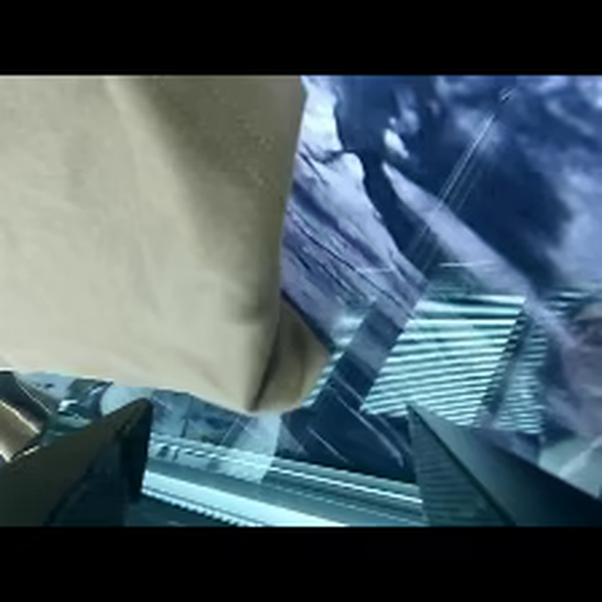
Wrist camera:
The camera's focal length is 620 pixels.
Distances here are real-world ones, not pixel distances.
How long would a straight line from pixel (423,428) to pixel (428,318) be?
0.034 m

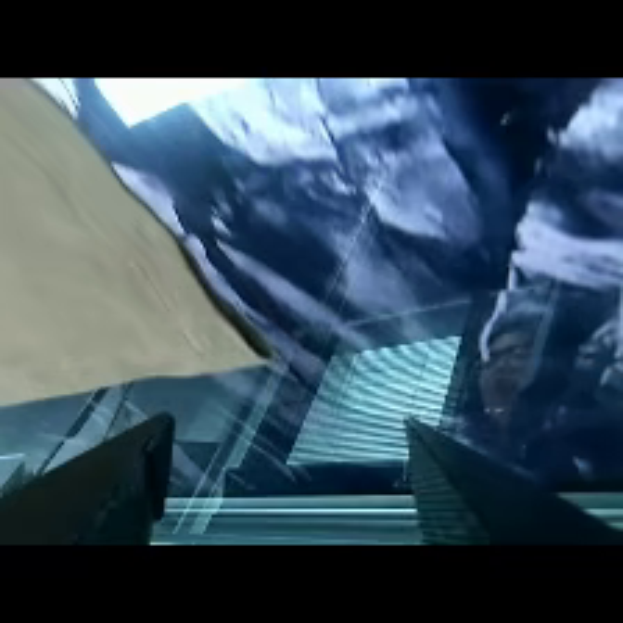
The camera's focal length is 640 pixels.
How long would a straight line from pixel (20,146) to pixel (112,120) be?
0.044 m

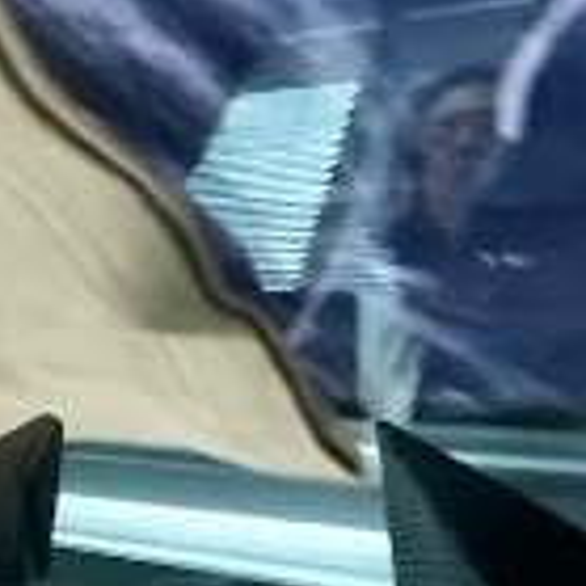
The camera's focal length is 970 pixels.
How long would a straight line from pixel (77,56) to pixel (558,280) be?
0.082 m

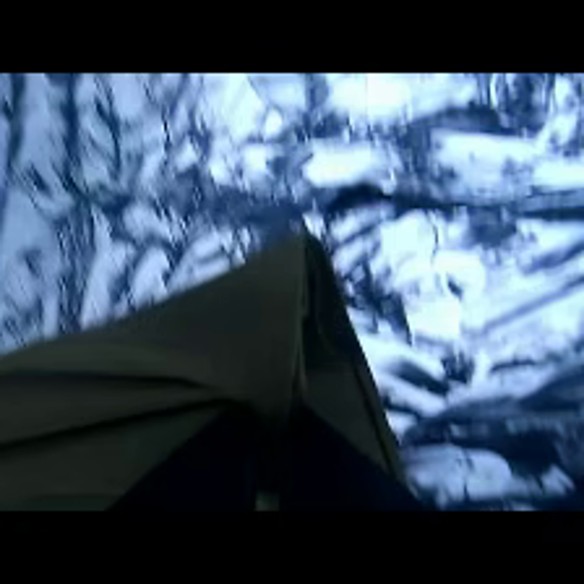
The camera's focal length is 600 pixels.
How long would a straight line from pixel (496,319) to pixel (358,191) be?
0.070 m

